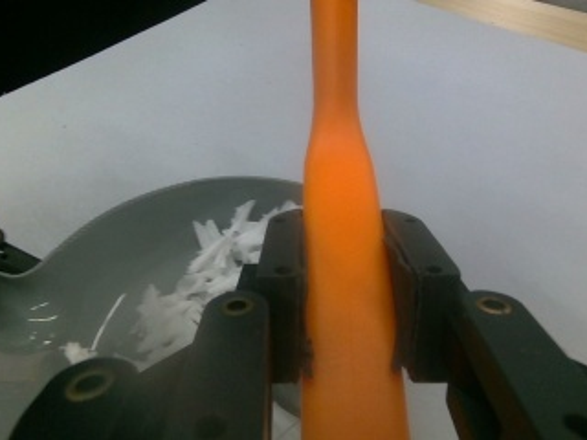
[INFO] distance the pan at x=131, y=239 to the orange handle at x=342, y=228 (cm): 14
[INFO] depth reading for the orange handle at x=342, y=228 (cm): 10
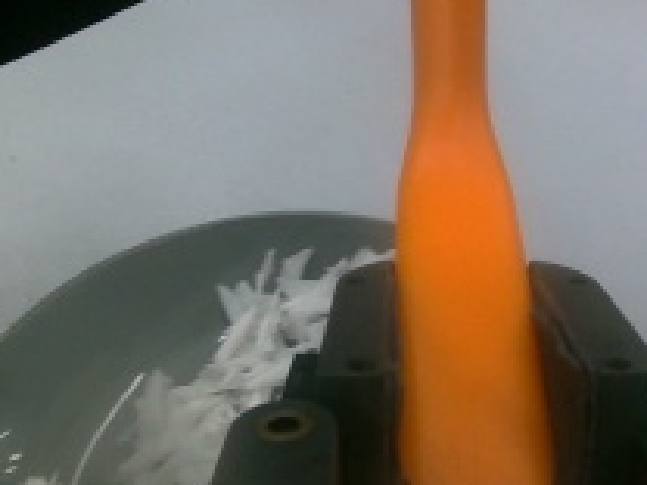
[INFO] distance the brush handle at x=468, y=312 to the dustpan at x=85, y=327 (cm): 16
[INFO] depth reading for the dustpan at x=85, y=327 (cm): 22
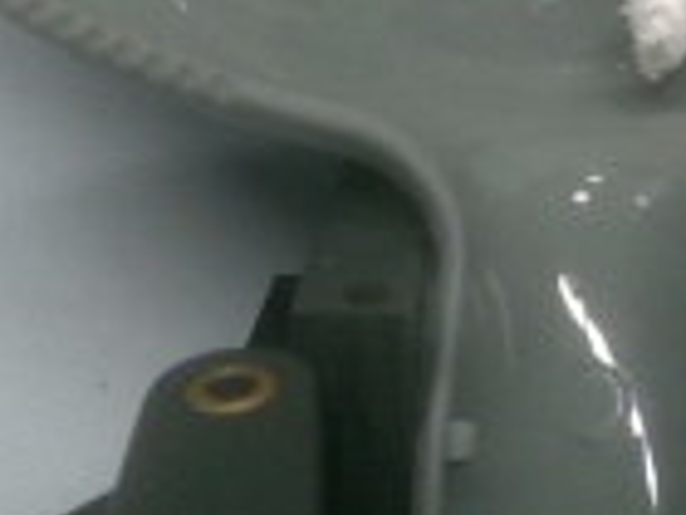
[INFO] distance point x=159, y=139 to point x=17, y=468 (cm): 4
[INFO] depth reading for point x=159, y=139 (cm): 12
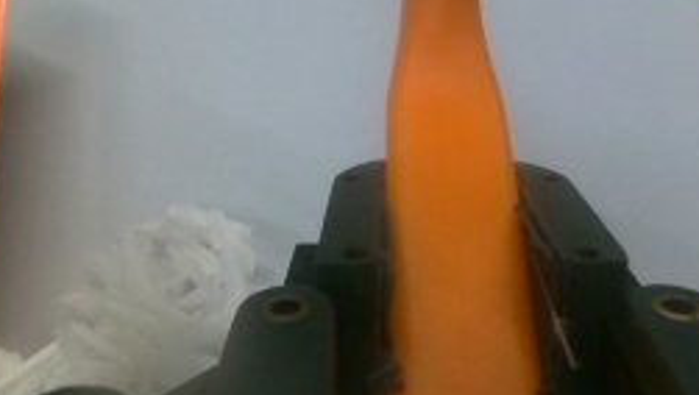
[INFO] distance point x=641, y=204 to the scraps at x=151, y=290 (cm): 17
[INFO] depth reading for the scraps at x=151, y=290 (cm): 20
